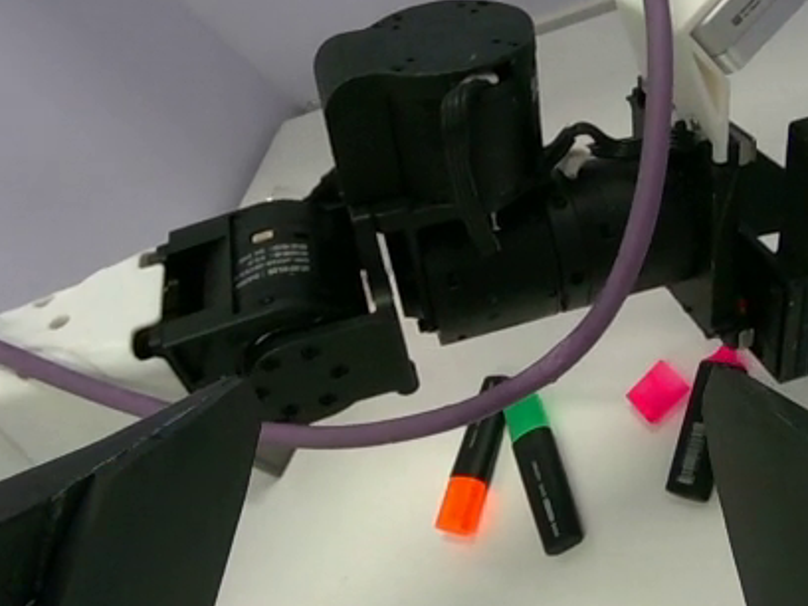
Could you work out how far sideways the hand must move to line up with the green-ended marker?
A) left by 2.3 centimeters
B) right by 2.3 centimeters
B)
How far does the TCP still need to travel forward to reach the level of the green-ended marker?
A) 28.8 centimeters
B) 14.4 centimeters
B)
